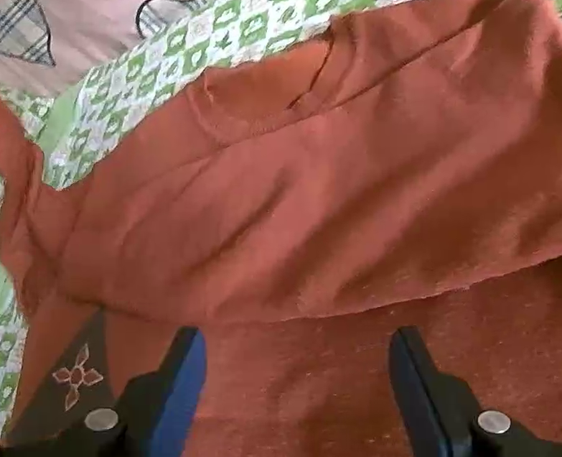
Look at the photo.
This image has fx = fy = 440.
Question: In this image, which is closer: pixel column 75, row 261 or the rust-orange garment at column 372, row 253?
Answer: the rust-orange garment at column 372, row 253

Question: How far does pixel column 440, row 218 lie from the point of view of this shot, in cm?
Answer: 20.0 cm

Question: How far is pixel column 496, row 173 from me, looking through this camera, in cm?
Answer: 19.0 cm

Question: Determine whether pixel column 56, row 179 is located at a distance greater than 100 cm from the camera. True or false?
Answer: false

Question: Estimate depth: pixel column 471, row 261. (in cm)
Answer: 17.4 cm

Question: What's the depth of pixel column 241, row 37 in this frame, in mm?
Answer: 436 mm

